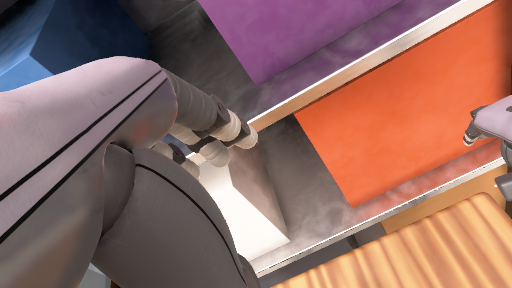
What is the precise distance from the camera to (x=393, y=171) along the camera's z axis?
2.674ft

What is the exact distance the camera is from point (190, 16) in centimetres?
89.7

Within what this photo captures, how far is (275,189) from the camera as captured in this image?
3.400 feet

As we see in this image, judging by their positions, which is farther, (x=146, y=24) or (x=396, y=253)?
(x=146, y=24)

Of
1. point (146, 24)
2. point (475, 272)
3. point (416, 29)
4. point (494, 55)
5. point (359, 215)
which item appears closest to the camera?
point (416, 29)

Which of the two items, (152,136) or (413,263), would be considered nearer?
(152,136)

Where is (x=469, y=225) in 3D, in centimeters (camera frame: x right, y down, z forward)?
(38.7, 14.8, 63.4)

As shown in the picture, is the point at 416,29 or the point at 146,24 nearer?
the point at 416,29

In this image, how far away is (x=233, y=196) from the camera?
0.73 metres

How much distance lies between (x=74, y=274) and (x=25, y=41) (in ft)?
1.91

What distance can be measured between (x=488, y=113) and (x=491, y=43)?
0.28m

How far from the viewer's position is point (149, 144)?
0.10m

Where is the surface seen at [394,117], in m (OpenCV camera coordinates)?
(0.273, -0.052, 0.689)

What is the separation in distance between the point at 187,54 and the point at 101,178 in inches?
29.70

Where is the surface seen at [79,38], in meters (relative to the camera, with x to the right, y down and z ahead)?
(-0.305, -0.182, 0.605)

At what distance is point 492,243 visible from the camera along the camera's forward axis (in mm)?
602

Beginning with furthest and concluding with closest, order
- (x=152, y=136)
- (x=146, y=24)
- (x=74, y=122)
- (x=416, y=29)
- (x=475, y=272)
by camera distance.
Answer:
(x=146, y=24), (x=475, y=272), (x=416, y=29), (x=152, y=136), (x=74, y=122)

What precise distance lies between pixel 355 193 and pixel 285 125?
400 mm

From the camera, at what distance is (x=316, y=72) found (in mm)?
541

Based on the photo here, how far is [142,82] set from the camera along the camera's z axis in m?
0.10

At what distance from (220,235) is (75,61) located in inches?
22.42

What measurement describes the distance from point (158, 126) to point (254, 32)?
17.77 inches

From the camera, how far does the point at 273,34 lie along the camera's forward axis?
533 mm
